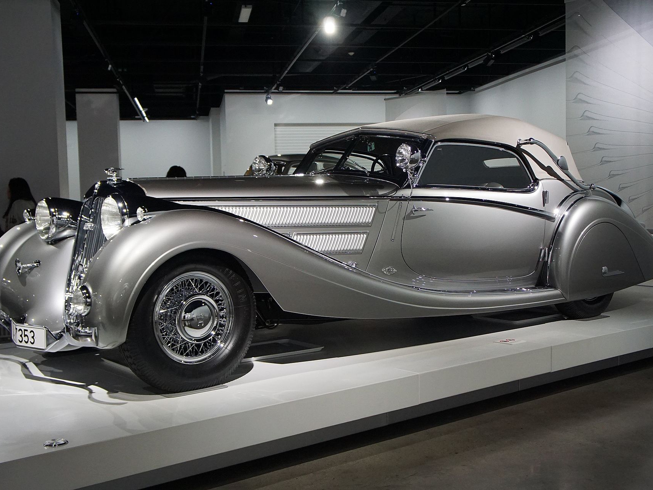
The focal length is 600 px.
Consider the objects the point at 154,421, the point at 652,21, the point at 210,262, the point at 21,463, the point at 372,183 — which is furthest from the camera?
the point at 652,21

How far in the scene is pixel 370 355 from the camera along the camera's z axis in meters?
3.33

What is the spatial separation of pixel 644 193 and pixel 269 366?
5168mm

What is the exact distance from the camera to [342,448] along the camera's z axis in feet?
9.44

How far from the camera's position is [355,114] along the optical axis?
13.8 meters

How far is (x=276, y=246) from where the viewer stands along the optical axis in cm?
279

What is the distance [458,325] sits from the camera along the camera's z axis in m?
4.16

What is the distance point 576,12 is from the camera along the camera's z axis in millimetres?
6821

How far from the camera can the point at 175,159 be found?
18.3 m

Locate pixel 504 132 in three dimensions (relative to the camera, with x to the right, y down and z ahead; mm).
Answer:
(1243, -786, 4182)

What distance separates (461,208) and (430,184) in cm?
25

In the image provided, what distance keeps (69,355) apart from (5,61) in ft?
16.6

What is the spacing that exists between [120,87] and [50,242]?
11.7m

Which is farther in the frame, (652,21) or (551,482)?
(652,21)

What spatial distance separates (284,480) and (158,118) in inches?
701

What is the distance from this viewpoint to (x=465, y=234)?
3684 millimetres

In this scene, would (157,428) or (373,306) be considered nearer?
(157,428)

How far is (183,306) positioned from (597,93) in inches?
225

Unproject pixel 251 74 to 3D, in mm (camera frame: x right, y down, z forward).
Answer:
(-1629, -3692, 12844)

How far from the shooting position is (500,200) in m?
3.86

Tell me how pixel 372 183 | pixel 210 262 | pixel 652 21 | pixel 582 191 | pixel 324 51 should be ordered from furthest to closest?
pixel 324 51
pixel 652 21
pixel 582 191
pixel 372 183
pixel 210 262

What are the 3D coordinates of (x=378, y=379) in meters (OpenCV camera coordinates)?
(0.24, 0.62, 2.73)

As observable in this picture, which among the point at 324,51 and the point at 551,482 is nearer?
the point at 551,482
